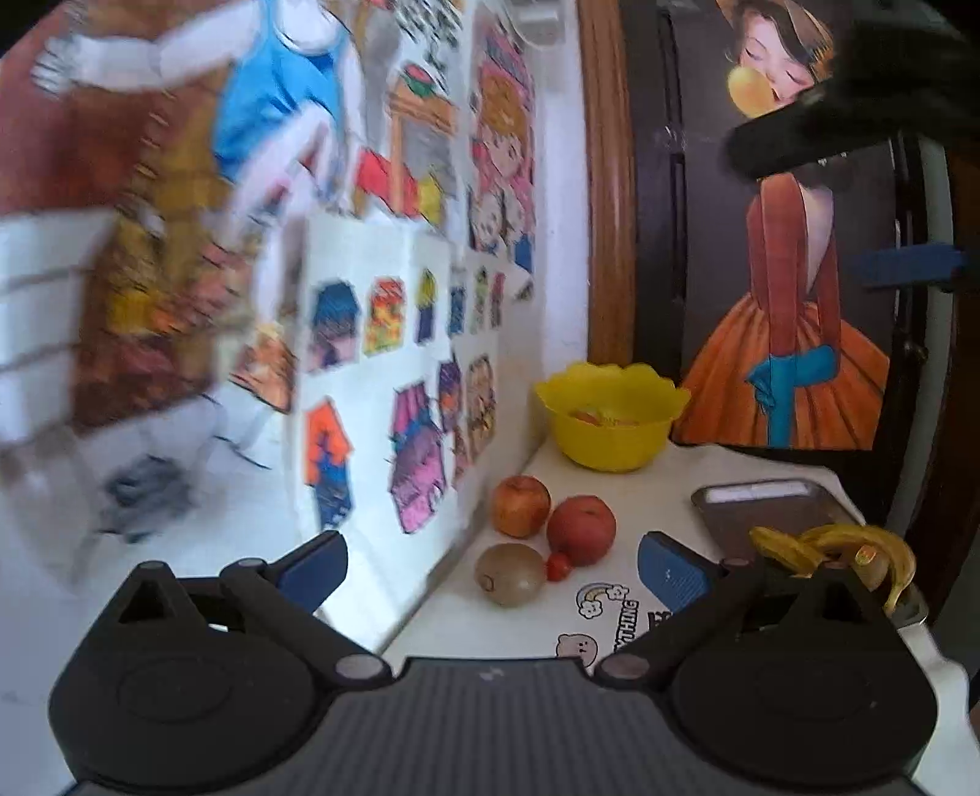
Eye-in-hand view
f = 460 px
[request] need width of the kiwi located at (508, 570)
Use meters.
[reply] 0.056 meters or so.
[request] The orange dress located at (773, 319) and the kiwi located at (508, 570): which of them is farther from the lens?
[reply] the orange dress
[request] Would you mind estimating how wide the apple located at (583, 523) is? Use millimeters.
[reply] Best guess: 65 millimeters.
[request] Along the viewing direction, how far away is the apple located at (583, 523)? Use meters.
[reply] Roughly 0.415 meters.
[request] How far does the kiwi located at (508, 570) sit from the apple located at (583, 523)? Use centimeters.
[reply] About 9.4 centimeters.
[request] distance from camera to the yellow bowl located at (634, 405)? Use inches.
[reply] Estimated at 27.7 inches.
